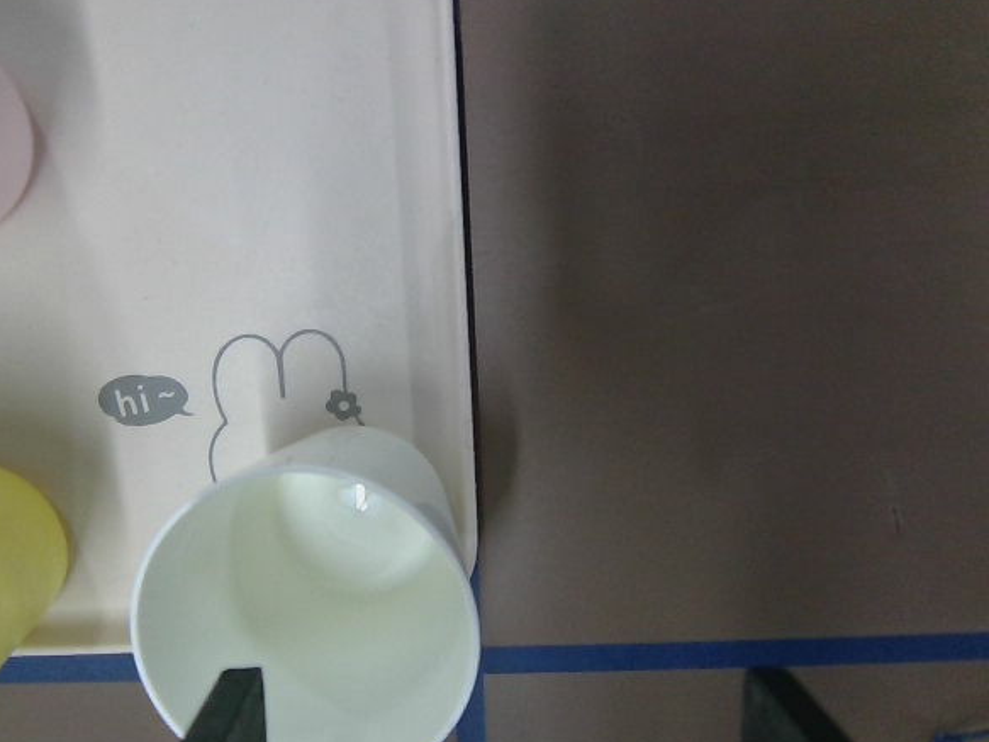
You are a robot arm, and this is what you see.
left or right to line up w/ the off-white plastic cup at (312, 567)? That's left.
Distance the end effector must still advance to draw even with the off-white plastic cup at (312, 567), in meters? 0.096 m or so.
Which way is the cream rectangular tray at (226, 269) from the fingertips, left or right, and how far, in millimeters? It comes to 81 mm left.
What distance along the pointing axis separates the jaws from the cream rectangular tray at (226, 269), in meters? 0.088 m more.
